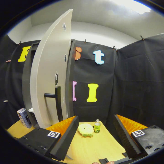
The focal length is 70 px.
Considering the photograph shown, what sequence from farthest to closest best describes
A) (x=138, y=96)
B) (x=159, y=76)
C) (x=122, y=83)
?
(x=122, y=83) → (x=138, y=96) → (x=159, y=76)

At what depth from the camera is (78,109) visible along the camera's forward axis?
1.13 m

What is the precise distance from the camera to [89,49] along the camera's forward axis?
3.685 ft

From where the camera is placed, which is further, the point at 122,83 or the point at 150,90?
the point at 122,83

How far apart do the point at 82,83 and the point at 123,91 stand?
2.069 ft

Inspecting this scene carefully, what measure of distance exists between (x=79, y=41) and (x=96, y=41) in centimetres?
33.3

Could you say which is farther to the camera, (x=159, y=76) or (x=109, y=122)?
(x=109, y=122)

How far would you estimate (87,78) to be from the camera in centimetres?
113.7

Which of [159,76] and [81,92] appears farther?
[81,92]

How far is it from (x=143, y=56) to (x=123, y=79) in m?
0.52

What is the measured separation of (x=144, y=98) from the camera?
23.42 inches

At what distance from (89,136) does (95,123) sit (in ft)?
0.59

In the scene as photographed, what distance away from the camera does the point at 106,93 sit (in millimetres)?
1195

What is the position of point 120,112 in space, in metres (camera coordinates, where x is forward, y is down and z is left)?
(0.971, 0.554, -0.580)

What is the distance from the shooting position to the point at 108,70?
1.19 metres

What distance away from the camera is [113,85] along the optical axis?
3.969 feet

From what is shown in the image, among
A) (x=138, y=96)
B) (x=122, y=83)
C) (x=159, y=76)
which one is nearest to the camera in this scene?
(x=159, y=76)

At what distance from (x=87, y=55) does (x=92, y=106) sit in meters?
0.96

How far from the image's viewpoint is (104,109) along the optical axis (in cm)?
119.7

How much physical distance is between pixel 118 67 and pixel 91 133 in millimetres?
1201

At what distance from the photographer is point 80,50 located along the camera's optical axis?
109.4 centimetres

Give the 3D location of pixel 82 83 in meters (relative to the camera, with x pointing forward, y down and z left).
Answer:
(1.127, 0.021, -0.001)

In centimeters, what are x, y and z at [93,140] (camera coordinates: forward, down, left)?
(50.3, 63.7, -6.8)
